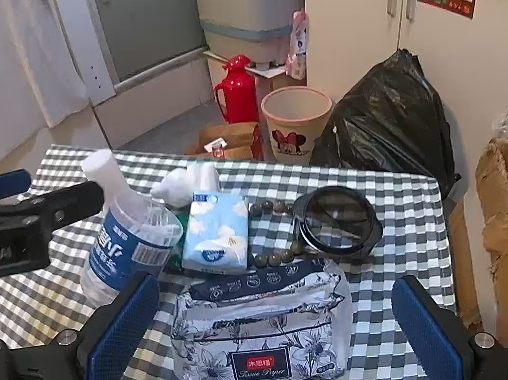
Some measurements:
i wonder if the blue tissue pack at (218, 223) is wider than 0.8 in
Yes
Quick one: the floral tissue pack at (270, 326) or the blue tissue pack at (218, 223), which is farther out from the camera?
The blue tissue pack
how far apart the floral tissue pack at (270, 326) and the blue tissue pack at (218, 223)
4.0 in
